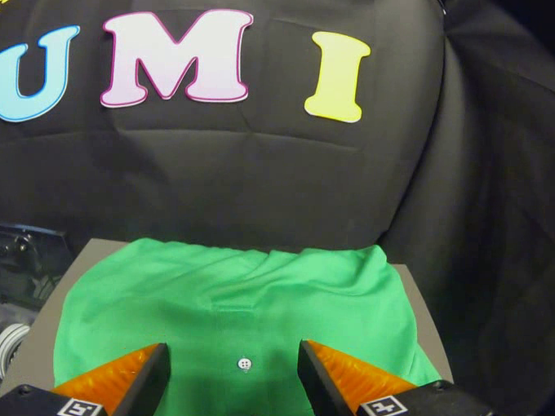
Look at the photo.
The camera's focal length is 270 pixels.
Prompt: Is the point at (232, 56) more distant from the camera than 360 millimetres?
Response: yep

Prompt: If I'm looking through this camera, how far away is the point at (421, 143)? Use millimeters. Reply in plain English.
Response: About 704 millimetres from the camera.

Prompt: Guess how far the point at (95, 316) is from the lens. Use millimeters. Reply in plain English.
Response: It's about 147 millimetres away.

Prompt: From the camera's point of view, is the point at (162, 121) or the point at (56, 300) farther away? Reply in plain English.
Response: The point at (162, 121) is farther.

Prompt: Which lies at the greater depth: the point at (91, 82) or the point at (72, 184)? Reply in plain English.
Response: Probably the point at (72, 184).

